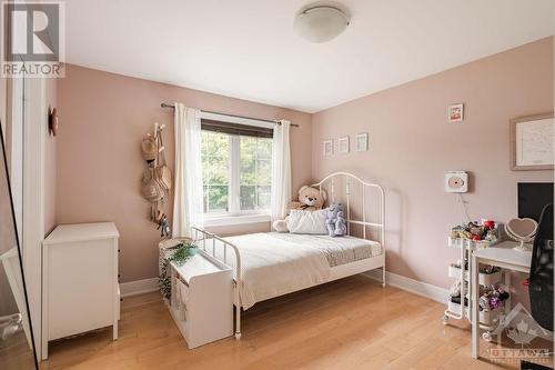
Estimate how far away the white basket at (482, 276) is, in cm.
198.5
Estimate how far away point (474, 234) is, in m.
2.083
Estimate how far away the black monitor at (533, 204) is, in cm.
203.1
